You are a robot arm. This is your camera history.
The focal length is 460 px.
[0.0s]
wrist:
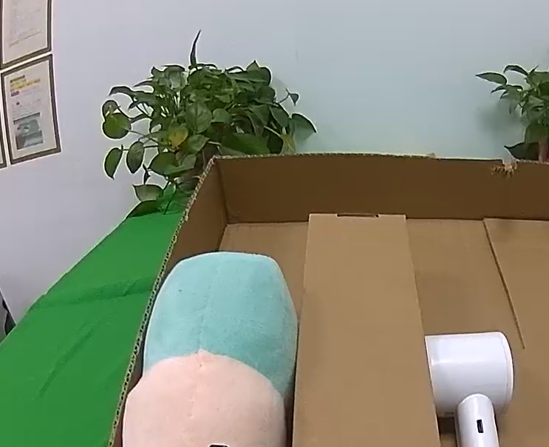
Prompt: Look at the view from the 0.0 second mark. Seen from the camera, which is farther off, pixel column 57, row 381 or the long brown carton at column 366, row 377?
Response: Pixel column 57, row 381

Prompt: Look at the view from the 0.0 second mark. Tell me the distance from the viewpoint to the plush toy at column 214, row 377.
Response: 8.5 inches

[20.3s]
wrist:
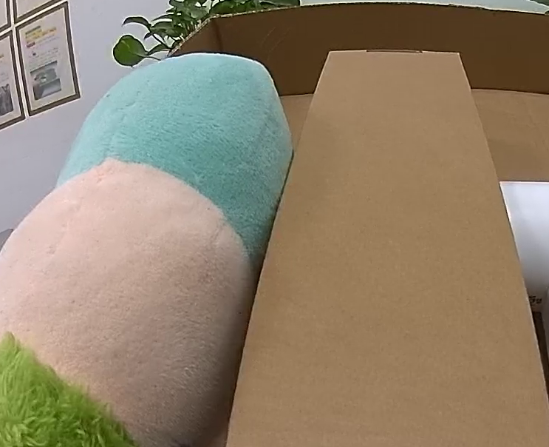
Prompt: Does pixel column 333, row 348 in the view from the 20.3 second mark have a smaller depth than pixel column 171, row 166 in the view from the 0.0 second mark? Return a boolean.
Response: True

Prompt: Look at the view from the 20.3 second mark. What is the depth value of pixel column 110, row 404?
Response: 3.6 inches

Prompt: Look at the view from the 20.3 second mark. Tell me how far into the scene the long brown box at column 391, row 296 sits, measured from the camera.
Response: 4.8 inches

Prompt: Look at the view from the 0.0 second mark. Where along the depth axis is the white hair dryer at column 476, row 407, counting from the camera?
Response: 9.5 inches

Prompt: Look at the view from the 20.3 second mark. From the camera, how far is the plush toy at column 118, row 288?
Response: 4.2 inches

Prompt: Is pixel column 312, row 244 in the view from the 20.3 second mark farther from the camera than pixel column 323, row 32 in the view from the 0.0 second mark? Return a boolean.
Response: False

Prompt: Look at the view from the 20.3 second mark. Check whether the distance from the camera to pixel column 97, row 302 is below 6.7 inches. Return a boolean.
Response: True

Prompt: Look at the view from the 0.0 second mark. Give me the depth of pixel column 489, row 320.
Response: 13.6 inches

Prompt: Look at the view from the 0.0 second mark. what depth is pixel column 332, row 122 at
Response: 49.6 inches

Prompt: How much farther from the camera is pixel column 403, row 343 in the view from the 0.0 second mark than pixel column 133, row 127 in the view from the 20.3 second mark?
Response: 4.6 inches

